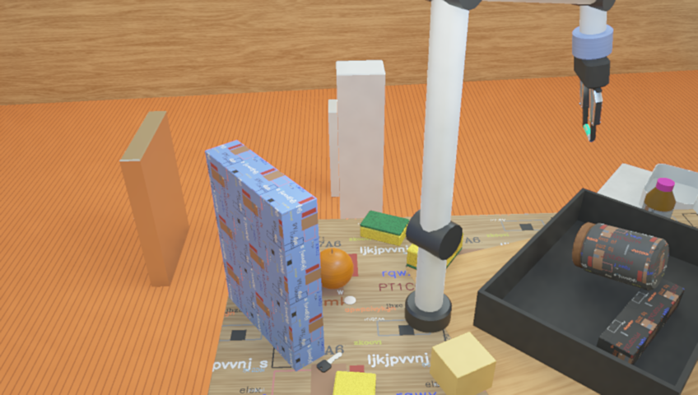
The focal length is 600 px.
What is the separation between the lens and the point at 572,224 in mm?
1201

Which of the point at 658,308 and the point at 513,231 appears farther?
the point at 513,231

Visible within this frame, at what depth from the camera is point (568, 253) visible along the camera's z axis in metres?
1.13

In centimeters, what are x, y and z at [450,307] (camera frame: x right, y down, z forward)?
(16.5, 17.9, 97.0)

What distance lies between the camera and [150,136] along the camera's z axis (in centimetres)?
224.2

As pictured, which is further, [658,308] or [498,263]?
[498,263]

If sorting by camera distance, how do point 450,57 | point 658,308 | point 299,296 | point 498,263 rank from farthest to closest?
point 498,263 → point 658,308 → point 299,296 → point 450,57

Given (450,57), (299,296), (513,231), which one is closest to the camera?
(450,57)

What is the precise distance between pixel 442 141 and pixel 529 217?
0.53 m

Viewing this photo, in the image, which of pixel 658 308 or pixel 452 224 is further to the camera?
pixel 658 308

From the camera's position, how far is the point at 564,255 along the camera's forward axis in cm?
112.6

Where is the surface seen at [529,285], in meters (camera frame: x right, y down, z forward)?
(0.320, 0.155, 1.057)

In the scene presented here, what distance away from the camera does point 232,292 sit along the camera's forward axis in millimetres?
1020

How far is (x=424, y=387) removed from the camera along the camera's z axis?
2.884 feet

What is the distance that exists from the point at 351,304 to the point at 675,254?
2.020 feet

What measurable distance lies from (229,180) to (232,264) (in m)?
0.18

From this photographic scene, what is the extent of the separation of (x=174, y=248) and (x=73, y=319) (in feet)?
1.52

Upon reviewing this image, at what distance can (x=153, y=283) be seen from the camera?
2401 mm

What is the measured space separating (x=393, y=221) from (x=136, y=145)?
1.35 m

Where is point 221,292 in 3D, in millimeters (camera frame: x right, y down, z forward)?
(-511, 379, 2381)

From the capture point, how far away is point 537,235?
1.06 meters

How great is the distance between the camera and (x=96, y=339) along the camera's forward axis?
2.18 metres

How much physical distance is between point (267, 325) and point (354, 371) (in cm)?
15.4
